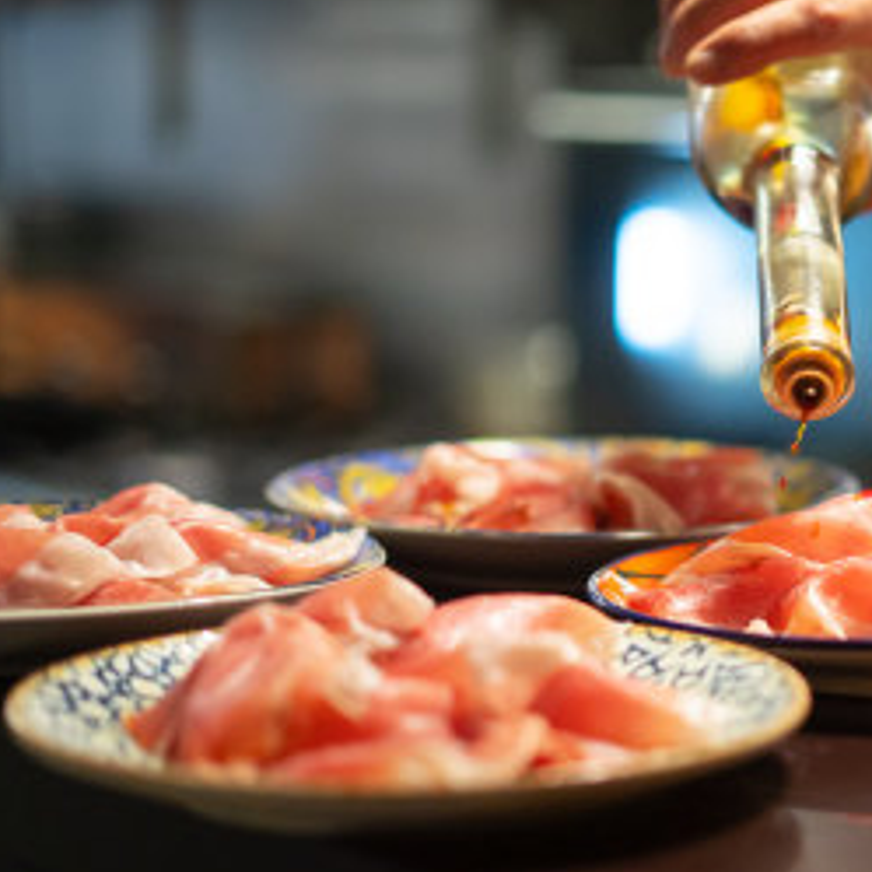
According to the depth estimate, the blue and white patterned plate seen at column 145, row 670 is 36.0 in from the camera.
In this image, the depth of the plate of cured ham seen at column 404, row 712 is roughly 33.1 in.
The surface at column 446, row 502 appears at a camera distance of 47.9 in.
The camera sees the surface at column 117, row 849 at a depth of 34.7 in.
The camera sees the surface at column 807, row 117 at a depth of 48.6 in.
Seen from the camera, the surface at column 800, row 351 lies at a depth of 38.9 in.
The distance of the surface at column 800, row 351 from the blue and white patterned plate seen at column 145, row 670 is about 8.5 in.
